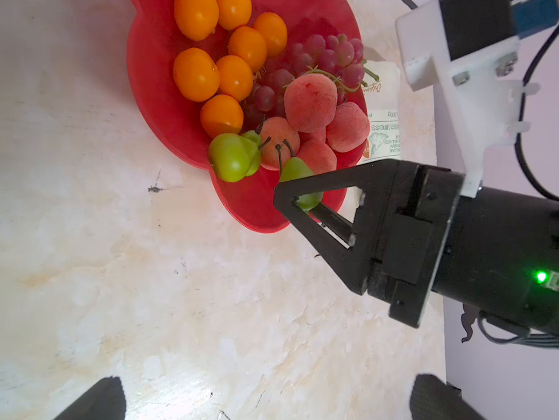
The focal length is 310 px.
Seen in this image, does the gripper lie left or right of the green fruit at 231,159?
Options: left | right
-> right
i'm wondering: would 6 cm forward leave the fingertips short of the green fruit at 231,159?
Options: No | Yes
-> Yes
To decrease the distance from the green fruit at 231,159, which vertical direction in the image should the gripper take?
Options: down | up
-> up
